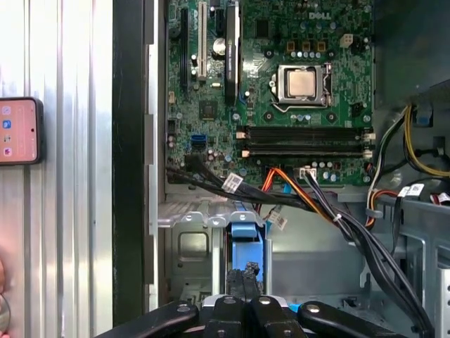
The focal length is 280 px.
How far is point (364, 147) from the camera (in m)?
0.32
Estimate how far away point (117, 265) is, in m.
0.17
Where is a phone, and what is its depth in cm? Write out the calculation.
Position in the image: (17, 129)
Edge pixels: (22, 97), (22, 164)
Apparent size = 164 - 97 = 67 px
Actual size ≈ 7.9 cm
Depth = focal length · actual size / apparent size = 280 · 7.9 / 67 = 33.0 cm
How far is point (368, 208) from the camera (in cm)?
31.6
